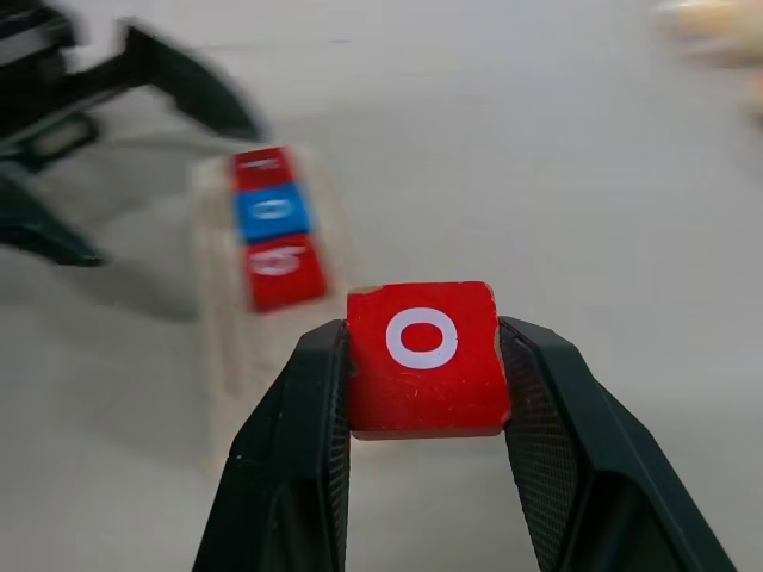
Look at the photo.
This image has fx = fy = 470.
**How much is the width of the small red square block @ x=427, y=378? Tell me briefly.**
About 2.8 centimetres.

